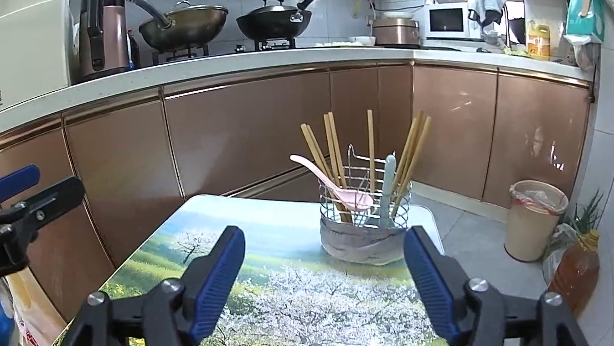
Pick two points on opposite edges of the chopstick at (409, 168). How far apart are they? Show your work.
True size: about 15.9 cm
Opposite edges: (391, 216), (429, 117)
Size in pixels = sqrt((429 - 391)^2 + (216 - 117)^2) = 106 px
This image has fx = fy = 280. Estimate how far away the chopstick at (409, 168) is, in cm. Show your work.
Distance = focal length * true size / size in pixels = 280 * 15.9 / 106 = 42.0 cm
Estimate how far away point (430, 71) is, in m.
1.26
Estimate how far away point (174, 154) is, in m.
0.63
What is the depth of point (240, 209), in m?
0.62
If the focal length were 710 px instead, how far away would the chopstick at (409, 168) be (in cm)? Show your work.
Distance = focal length * true size / size in pixels = 710 * 15.9 / 106 = 106.5 cm
